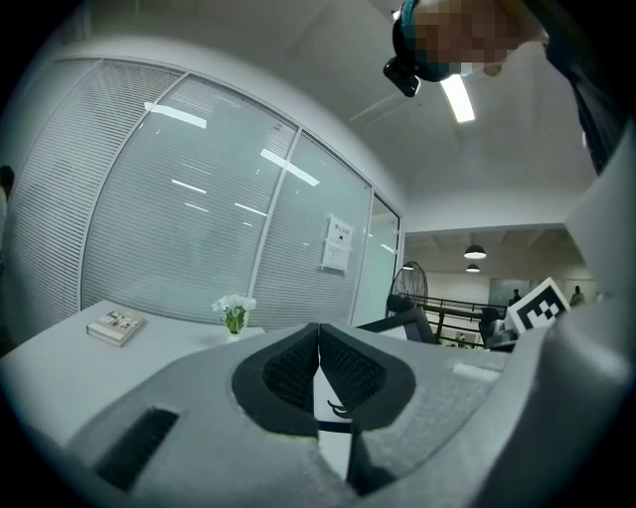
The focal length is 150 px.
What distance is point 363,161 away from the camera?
1662mm

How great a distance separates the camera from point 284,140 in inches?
40.80

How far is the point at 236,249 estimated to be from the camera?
0.86 m

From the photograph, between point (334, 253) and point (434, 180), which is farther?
point (434, 180)

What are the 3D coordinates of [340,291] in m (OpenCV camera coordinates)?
(0.213, 0.383, 1.409)

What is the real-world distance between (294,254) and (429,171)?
2941 mm

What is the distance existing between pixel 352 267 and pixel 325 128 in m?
1.48

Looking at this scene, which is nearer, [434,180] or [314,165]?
[314,165]

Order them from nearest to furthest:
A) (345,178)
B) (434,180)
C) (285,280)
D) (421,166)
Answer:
(285,280) < (345,178) < (434,180) < (421,166)

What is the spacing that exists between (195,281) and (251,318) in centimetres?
43.1

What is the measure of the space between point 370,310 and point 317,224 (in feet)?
4.20

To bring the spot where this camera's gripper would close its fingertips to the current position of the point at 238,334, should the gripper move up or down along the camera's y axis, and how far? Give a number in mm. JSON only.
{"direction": "down", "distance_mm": 286}

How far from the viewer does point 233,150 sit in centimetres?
80.6

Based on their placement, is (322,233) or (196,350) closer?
(196,350)

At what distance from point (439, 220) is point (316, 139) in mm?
2119

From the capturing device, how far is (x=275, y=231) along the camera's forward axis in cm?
102.1

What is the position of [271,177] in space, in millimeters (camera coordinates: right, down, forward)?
(-332, -535, 986)

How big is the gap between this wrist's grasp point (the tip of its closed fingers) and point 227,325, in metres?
0.60

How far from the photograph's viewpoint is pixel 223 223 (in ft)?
2.64

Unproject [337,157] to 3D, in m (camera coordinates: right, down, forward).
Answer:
(0.196, -0.968, 1.381)

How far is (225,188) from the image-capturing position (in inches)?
31.50

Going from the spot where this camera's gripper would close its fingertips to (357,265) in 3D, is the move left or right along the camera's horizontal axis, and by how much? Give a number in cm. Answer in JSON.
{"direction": "right", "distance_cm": 40.7}

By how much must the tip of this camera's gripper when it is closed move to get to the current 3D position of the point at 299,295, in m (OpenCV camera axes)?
(-0.153, 0.288, 1.030)

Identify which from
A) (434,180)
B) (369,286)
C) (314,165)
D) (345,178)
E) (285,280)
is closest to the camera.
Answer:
(285,280)

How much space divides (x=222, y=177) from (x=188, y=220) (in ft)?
1.10

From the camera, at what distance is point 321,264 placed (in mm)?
1262

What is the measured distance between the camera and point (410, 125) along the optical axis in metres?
1.67
